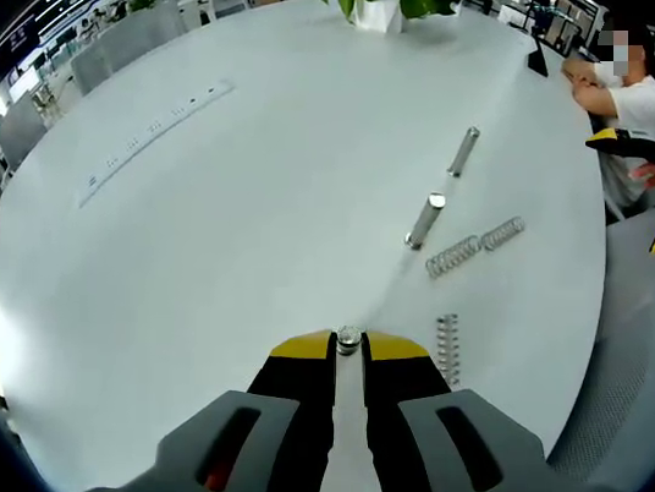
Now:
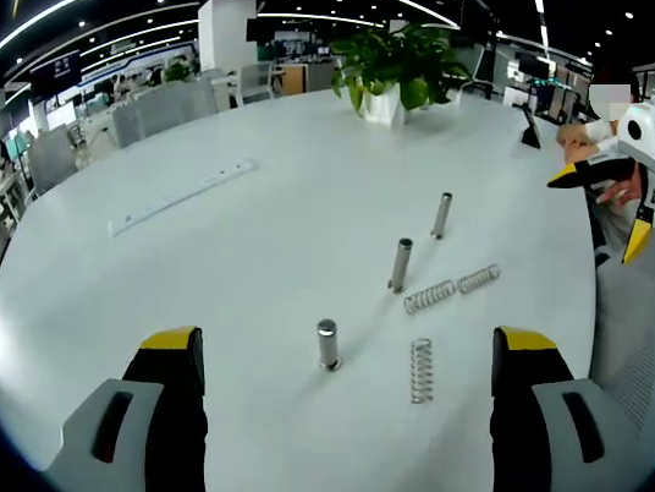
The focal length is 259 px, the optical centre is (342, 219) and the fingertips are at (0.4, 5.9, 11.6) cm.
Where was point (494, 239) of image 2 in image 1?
[512, 185]
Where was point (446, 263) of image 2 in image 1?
[466, 209]
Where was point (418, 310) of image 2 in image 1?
[442, 273]
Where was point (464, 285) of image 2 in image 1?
[489, 241]
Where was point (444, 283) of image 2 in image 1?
[468, 239]
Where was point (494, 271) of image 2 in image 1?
[518, 223]
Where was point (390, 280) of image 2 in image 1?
[410, 237]
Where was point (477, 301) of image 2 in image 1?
[502, 260]
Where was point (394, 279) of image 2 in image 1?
[414, 236]
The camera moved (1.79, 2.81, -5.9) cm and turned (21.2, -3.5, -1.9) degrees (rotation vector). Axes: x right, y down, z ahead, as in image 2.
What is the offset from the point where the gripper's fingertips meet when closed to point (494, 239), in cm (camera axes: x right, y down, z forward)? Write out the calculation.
Same point in image 1: (512, 185)
Lens distortion: too large to triangulate
Depth by eye ≈ 29.5 cm
Right of the camera ≈ 19.8 cm
Down from the camera ≈ 2.5 cm
From the fingertips = (right, down, depth) - fingertips = (19.8, 2.5, 29.5) - (0.4, 5.9, 11.6) = (19.4, -3.4, 17.9) cm
Would closing now pinch that exact spot? no
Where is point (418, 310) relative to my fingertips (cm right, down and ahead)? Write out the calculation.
Same point in image 1: (442, 273)
Lens distortion: small
Corrected for the turn = (442, 273) rotated by (-21.2, 3.5, 1.9) degrees = (476, 395)
Disparity in y = 395 - 310 = 85 px
Pixels from centre = 395 - 219 = 176 px
Depth = (focal length * move down - pixels from centre * move ahead) / disparity = (259 * 2.81 - 176 * (-5.9)) / 85 = (727.79 - (-1038.4)) / 85 = 1766.19 / 85 = 20.8 cm
Right of the camera ≈ 6.6 cm
Down from the camera ≈ 7.8 cm
From the fingertips = (right, down, depth) - fingertips = (6.6, 7.8, 20.8) - (0.4, 5.9, 11.6) = (6.2, 1.9, 9.2) cm
Would closing now pinch that exact spot? no
